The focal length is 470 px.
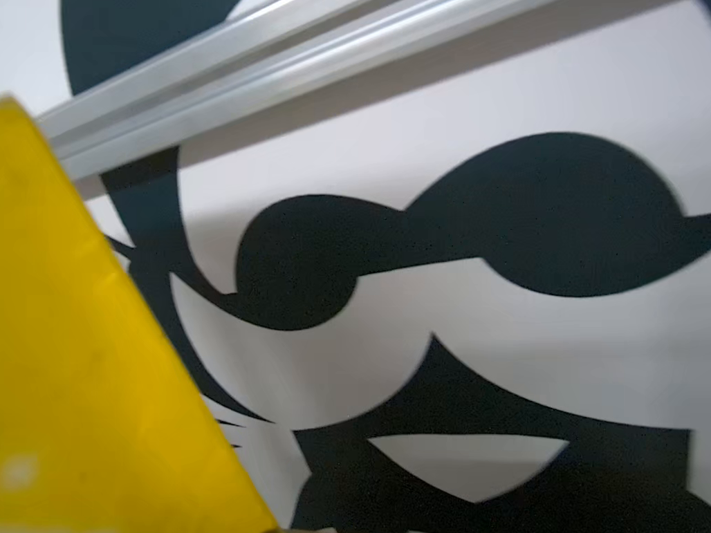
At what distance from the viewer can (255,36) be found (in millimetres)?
166

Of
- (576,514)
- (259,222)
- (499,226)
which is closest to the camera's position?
(499,226)

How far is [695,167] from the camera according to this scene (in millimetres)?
201

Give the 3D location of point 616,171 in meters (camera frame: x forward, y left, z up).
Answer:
(0.206, -0.101, 0.034)

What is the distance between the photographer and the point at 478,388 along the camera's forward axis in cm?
27.9

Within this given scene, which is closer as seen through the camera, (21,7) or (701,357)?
(21,7)

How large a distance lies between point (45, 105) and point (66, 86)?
19 millimetres

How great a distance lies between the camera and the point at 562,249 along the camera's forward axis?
8.95 inches

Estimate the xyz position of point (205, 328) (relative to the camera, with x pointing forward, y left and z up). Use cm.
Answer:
(29.5, 10.1, -3.9)

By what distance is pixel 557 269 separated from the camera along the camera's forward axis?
0.23 meters

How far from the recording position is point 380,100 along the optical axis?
20.5 cm

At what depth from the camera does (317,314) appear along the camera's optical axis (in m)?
0.27

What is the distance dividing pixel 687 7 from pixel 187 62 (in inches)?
6.74

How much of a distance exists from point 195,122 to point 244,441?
248mm

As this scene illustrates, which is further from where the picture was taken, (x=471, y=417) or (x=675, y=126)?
(x=471, y=417)

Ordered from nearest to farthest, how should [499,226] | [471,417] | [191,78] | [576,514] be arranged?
[191,78] < [499,226] < [471,417] < [576,514]

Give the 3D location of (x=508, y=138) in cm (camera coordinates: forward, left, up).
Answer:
(20.6, -6.0, 4.8)

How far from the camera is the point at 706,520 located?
293mm

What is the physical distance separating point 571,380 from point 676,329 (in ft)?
0.17

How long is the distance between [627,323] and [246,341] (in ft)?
0.68

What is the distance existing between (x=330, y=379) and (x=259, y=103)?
0.582 feet

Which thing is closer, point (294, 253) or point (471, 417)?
point (294, 253)

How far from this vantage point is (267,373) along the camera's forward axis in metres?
0.31
